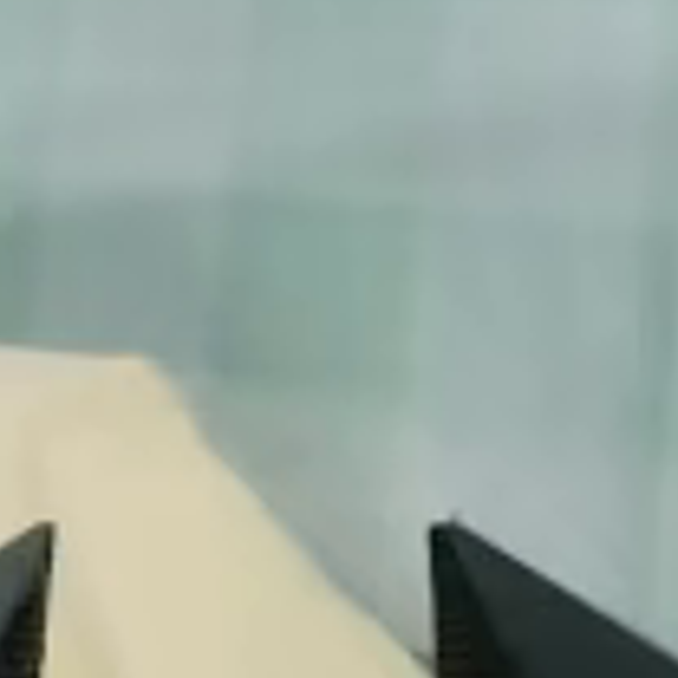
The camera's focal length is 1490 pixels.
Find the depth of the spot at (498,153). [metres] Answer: 0.270 m
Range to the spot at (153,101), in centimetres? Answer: 29.4 cm
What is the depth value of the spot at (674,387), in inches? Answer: 10.2 in
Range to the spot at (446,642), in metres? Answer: 0.189 m
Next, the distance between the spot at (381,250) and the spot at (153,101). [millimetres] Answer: 57 mm
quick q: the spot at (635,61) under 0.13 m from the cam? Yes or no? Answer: No
